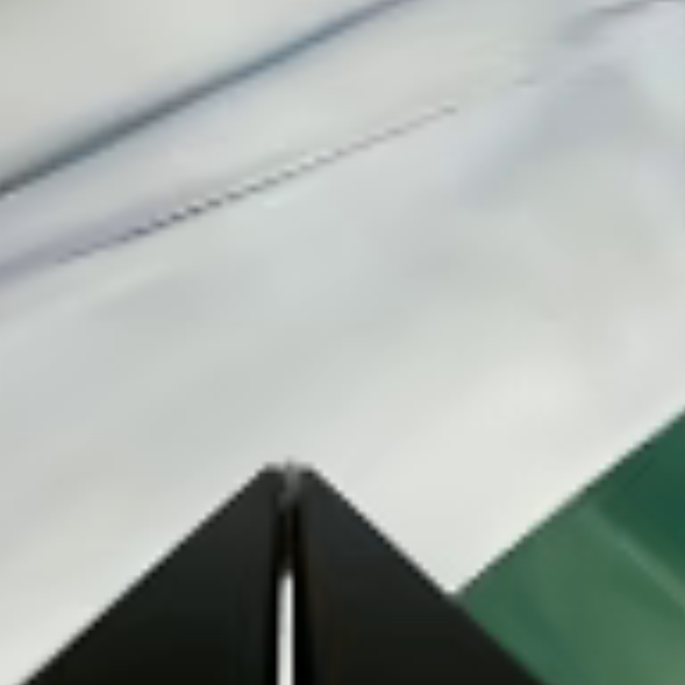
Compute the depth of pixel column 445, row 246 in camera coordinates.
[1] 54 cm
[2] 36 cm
2

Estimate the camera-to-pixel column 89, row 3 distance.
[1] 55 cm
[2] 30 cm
2

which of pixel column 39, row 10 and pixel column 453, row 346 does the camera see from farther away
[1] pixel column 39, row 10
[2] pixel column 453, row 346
2

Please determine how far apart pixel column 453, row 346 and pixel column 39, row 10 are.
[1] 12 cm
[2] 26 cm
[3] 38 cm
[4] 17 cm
1

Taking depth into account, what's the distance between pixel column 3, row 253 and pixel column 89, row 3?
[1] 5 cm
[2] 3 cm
1

